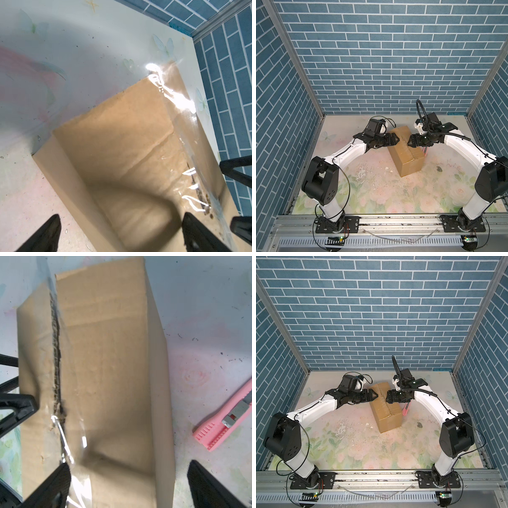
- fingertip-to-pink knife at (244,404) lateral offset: right by 170 millimeters
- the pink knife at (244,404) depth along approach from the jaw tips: 108 millimeters
